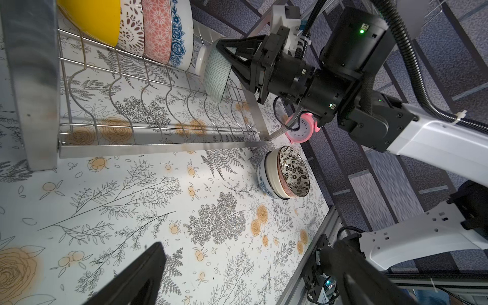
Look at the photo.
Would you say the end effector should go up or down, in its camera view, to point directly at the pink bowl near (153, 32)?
Up.
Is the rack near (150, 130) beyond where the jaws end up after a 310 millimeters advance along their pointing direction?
No.
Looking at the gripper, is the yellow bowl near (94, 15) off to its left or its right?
Left.
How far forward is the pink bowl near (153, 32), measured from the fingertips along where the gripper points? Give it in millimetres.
225 millimeters.
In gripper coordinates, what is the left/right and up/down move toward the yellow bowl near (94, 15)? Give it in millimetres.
181 millimeters to the left, 132 millimeters up.
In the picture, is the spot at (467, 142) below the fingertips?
No.
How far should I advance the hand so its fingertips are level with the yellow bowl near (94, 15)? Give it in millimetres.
188 millimeters.
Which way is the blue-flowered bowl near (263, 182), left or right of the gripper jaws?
Right.
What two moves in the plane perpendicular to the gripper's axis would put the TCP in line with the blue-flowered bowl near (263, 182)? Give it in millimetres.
40 millimeters to the right, 149 millimeters down.
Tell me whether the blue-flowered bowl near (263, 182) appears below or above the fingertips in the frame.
Above.
